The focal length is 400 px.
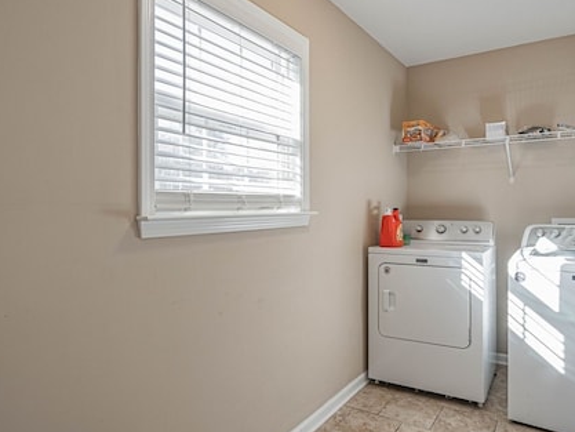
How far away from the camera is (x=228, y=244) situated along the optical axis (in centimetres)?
170

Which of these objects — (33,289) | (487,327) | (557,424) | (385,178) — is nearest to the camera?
(33,289)

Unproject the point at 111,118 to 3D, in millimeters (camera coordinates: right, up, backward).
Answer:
(-549, 308, -1289)

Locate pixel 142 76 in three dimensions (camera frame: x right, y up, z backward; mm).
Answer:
(-475, 463, -1353)

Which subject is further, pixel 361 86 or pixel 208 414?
pixel 361 86

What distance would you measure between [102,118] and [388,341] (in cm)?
221

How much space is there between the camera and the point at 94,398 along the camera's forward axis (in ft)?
4.18

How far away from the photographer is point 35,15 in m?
1.12

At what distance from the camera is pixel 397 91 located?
3233 mm

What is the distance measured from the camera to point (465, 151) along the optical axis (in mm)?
3113

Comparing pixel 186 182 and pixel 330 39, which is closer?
pixel 186 182

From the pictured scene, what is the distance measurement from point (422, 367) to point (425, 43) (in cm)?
231

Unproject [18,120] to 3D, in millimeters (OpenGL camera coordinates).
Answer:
(-698, 250, -1090)

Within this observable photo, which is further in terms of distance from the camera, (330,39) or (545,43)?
(545,43)

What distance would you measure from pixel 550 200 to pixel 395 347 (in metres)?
1.55

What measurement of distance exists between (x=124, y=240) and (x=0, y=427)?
0.56m

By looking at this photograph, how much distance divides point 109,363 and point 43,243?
1.43ft

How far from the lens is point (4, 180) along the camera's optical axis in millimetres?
1068

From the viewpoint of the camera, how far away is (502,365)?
2.99 metres

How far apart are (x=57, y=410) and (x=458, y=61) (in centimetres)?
336

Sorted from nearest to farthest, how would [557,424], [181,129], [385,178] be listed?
1. [181,129]
2. [557,424]
3. [385,178]

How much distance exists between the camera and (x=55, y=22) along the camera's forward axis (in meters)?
1.16

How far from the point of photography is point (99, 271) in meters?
1.27
